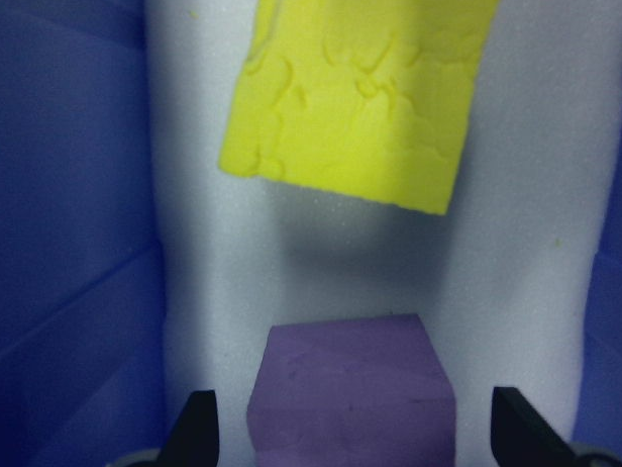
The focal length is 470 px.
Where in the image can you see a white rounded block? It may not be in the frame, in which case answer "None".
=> None
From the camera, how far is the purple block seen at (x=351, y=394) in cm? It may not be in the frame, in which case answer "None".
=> 14.7 centimeters.
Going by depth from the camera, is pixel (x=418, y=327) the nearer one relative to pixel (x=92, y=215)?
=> No.
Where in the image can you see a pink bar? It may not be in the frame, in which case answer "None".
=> None
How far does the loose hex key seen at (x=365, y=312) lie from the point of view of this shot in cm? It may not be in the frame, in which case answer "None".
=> None
